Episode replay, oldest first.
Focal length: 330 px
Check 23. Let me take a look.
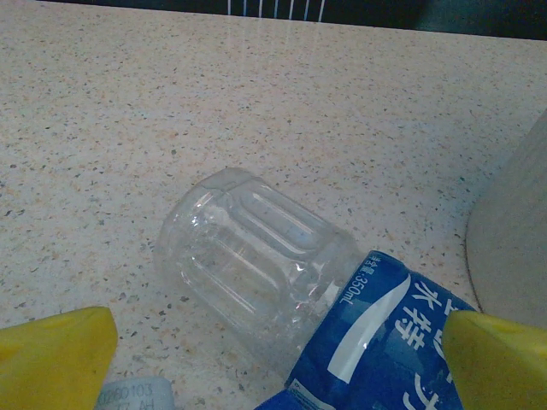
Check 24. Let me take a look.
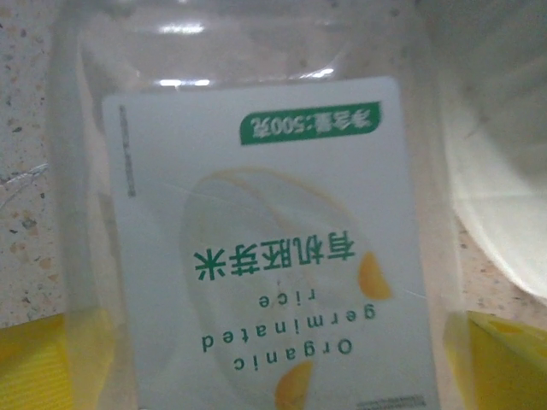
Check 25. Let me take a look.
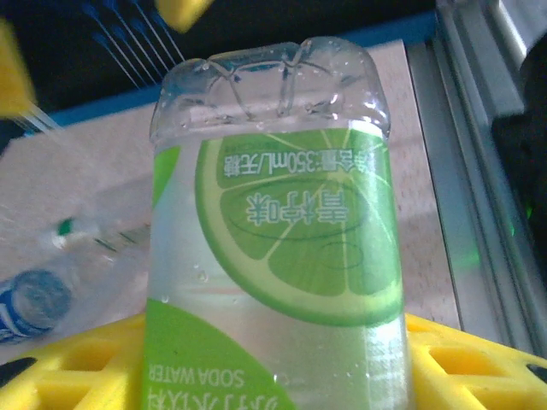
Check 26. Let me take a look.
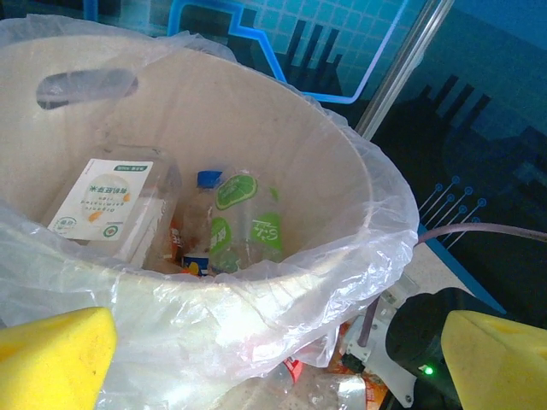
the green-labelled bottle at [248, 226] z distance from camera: 0.288 m.
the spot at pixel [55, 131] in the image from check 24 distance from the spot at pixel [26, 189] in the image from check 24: 0.021 m.
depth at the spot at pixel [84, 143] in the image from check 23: 0.228 m.
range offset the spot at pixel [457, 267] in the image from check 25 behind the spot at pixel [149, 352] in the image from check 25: 0.188 m.
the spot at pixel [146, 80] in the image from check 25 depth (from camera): 0.567 m.
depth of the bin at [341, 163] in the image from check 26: 0.273 m.
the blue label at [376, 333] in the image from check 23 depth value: 0.102 m.
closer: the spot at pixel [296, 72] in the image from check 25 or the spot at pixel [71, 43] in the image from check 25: The spot at pixel [296, 72] in the image from check 25.
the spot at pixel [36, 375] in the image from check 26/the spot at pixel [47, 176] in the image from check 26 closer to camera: The spot at pixel [36, 375] in the image from check 26.
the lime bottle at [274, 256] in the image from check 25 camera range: 0.061 m.
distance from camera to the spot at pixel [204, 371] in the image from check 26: 0.150 m.
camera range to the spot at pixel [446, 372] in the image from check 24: 0.127 m.
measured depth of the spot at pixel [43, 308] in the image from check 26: 0.132 m.
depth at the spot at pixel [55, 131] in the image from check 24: 0.110 m.
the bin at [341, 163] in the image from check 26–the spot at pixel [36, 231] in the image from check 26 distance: 0.213 m.
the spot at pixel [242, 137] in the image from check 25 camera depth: 0.067 m.
